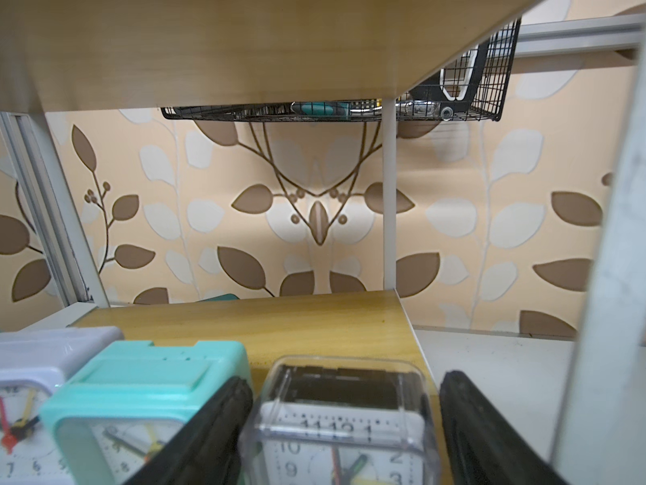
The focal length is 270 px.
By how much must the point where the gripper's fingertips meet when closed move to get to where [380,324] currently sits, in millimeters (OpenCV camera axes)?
(42, 14, 128)

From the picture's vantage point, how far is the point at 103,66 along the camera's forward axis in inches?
5.49

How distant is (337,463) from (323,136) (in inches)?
17.09

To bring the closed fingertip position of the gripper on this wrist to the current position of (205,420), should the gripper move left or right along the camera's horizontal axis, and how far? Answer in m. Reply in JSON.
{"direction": "left", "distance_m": 0.040}

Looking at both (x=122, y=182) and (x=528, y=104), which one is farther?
(x=122, y=182)

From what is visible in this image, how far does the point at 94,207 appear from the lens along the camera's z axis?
60.7 centimetres

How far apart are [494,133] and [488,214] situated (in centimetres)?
11.4

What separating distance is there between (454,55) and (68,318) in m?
0.78

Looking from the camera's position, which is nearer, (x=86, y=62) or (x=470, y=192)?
(x=86, y=62)

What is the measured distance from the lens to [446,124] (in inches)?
15.37

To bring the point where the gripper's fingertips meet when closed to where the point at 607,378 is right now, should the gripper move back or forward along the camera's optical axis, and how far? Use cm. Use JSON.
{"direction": "back", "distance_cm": 4.5}

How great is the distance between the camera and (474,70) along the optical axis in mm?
279

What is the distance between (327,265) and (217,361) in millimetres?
415

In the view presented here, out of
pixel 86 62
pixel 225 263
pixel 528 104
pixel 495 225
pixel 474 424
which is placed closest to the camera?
pixel 474 424

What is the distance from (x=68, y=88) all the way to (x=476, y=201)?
1.519 ft

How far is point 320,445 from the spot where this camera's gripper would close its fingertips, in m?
0.02

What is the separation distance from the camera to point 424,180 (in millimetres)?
422

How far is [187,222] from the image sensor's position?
0.57m

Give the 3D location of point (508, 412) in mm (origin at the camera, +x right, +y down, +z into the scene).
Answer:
(221, 187, 310)

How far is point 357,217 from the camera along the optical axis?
47.2cm

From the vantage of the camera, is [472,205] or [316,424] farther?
[472,205]

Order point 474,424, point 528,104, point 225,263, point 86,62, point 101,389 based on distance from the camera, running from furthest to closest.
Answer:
point 225,263 → point 528,104 → point 86,62 → point 101,389 → point 474,424

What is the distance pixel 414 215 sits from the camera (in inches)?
17.42

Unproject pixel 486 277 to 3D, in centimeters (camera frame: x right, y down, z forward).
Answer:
(27.5, 5.4, 43.8)

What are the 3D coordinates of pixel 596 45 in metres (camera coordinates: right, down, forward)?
(0.336, -0.225, 0.304)

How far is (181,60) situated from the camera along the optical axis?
12.8cm

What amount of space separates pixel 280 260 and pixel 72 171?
47.3 cm
